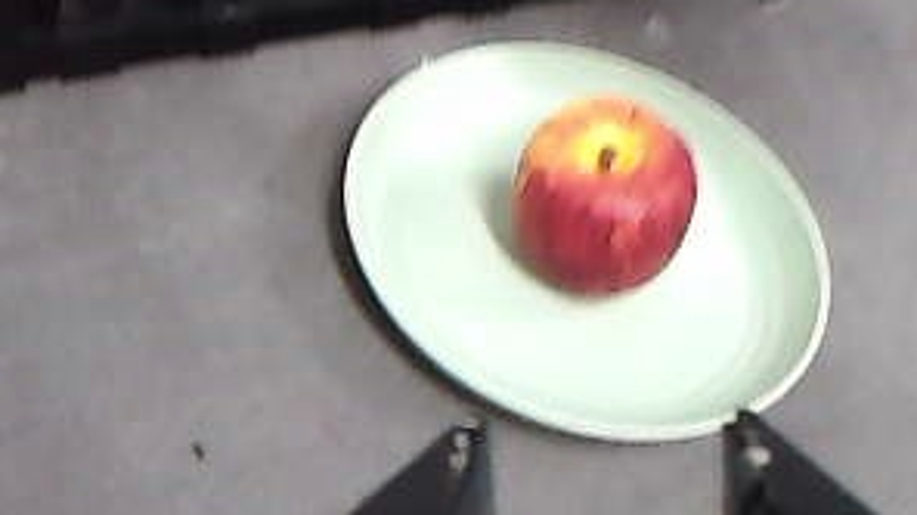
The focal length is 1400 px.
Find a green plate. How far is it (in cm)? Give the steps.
Pixel: (658, 361)
Edges: (349, 163), (825, 322)
Span in the image = sqrt((825 - 349)^2 + (322 - 163)^2) = 502 px
Actual span ≈ 19.8 cm
Distance = focal length * actual span / span in the image = 1400 * 19.8 / 502 = 55.2 cm
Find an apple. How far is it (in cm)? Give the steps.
Pixel: (602, 203)
Edges: (605, 97), (605, 293)
Span in the image = 293 - 97 = 196 px
Actual span ≈ 7.5 cm
Distance = focal length * actual span / span in the image = 1400 * 7.5 / 196 = 53.6 cm
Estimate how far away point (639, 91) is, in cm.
62.1
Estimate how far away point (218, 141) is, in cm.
55.4
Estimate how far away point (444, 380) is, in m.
0.51
